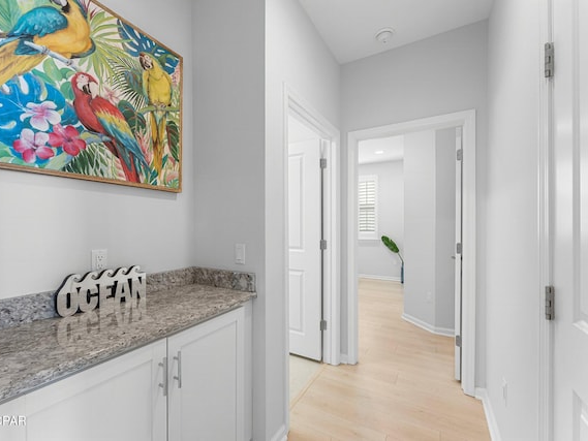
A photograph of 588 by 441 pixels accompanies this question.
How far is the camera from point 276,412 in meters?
1.67

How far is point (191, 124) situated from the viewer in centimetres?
184

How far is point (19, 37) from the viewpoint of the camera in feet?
3.46

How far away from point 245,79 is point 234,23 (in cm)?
37

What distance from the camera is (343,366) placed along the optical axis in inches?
103

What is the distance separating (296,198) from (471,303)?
1.68m

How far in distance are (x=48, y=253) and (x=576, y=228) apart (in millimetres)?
1850

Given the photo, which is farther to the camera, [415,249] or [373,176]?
[373,176]

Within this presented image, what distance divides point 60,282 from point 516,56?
228cm

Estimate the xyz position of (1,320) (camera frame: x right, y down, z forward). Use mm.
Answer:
(-1082, 370, 1003)

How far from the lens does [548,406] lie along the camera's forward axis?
3.16 feet

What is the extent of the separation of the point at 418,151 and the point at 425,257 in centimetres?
140

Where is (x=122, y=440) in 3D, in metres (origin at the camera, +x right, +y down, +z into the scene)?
(-0.58, 0.75, 0.94)

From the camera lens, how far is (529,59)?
3.82 ft

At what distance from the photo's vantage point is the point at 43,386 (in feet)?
2.46

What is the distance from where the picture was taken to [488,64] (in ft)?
7.08

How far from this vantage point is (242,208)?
5.40 ft

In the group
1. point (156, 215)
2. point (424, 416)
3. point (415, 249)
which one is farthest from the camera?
point (415, 249)

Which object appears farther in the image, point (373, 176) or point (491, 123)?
point (373, 176)

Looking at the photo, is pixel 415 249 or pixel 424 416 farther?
pixel 415 249

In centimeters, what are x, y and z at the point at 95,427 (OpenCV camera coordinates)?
(-62, 65, 86)

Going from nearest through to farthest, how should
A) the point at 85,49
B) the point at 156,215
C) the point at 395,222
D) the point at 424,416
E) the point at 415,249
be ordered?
the point at 85,49 → the point at 156,215 → the point at 424,416 → the point at 415,249 → the point at 395,222

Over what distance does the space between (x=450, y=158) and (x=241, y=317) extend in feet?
10.3
